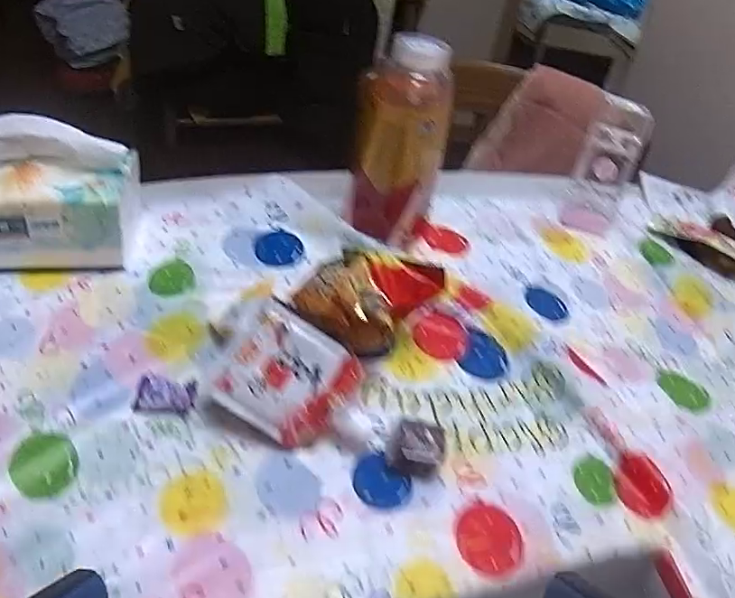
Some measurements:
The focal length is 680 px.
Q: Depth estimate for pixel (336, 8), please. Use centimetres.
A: 185.4 centimetres.
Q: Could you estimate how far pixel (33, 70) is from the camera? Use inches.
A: It's 99.6 inches away.
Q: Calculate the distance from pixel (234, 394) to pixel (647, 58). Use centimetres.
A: ~117.4 centimetres
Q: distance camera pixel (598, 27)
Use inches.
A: Around 127.5 inches.
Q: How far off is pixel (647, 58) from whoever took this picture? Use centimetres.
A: Roughly 121.3 centimetres.
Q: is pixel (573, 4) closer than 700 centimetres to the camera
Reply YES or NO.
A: YES
